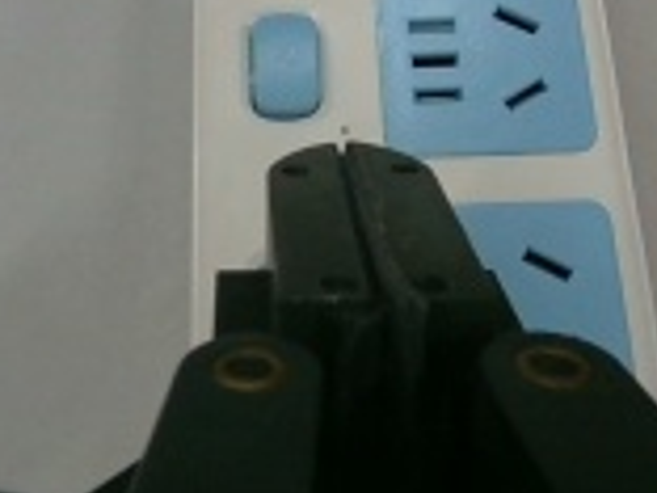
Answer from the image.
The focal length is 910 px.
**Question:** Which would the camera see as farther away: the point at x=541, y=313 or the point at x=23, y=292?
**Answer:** the point at x=23, y=292

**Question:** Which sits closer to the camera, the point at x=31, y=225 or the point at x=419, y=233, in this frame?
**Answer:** the point at x=419, y=233

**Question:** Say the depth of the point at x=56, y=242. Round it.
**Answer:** about 17 cm

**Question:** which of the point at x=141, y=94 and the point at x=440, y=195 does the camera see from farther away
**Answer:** the point at x=141, y=94

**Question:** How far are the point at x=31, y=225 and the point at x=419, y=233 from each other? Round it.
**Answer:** about 10 cm

